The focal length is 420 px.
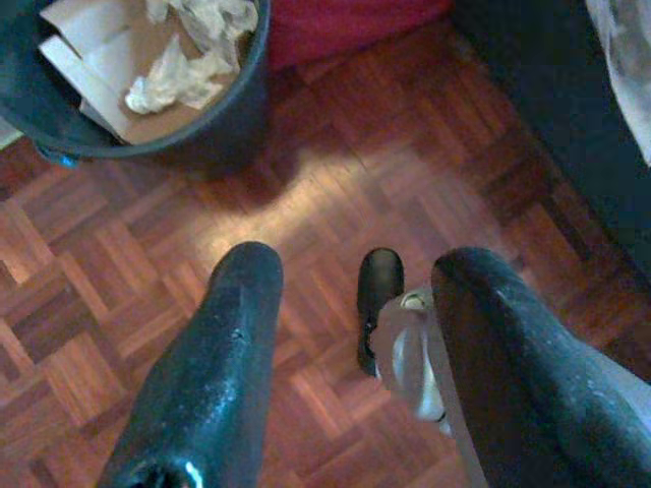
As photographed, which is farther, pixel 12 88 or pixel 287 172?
pixel 287 172

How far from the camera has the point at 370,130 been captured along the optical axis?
0.657 metres

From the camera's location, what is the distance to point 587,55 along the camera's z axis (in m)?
0.470

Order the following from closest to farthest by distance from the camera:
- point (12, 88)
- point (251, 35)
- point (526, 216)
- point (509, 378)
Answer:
point (509, 378) < point (12, 88) < point (251, 35) < point (526, 216)

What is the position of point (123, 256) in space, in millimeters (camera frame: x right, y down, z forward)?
(-332, 20, 664)

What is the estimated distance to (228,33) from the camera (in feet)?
1.634

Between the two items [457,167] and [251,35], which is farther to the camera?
[457,167]

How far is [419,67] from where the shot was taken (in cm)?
65.7

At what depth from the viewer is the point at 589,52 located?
465 mm

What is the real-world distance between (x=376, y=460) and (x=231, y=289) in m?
0.667

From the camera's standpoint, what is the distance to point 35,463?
0.658 m

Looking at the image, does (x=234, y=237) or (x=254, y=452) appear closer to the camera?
(x=254, y=452)

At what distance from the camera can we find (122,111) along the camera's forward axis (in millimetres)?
506

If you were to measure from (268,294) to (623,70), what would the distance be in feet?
1.733

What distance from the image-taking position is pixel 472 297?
8.0 centimetres

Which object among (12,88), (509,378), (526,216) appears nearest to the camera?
(509,378)

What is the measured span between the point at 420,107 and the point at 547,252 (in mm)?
309

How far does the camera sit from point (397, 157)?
65.6cm

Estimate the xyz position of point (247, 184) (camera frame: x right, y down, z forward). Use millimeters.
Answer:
(-129, -97, 661)

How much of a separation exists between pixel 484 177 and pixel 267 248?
24.69 inches

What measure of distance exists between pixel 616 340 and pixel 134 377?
77.3 centimetres

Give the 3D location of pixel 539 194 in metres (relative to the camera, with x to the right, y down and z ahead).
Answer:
(0.341, -0.080, 0.653)

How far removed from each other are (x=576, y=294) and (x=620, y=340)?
0.330 ft
